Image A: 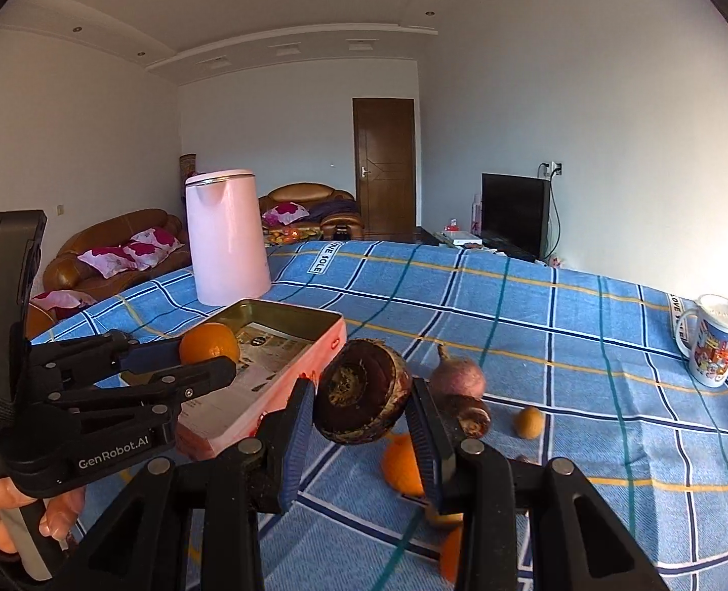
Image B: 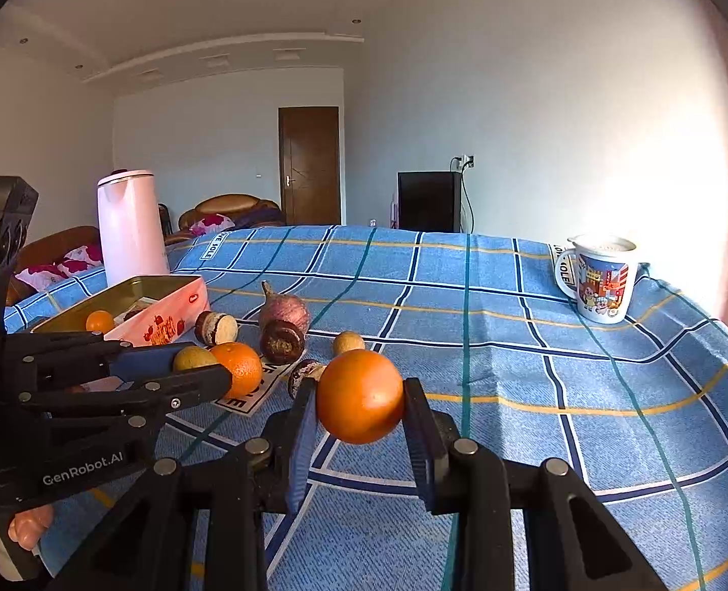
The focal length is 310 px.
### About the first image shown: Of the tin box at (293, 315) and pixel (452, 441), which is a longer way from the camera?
The tin box at (293, 315).

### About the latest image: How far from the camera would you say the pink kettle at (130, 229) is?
About 0.424 meters.

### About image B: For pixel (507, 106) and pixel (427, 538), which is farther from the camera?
Pixel (507, 106).

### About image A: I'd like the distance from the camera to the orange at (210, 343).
About 0.167 meters.

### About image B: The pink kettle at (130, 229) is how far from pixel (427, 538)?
About 0.587 meters.

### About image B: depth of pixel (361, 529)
About 0.113 meters.

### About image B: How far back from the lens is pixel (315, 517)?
About 0.121 meters.

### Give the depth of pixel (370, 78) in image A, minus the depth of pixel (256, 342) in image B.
3.385 meters.

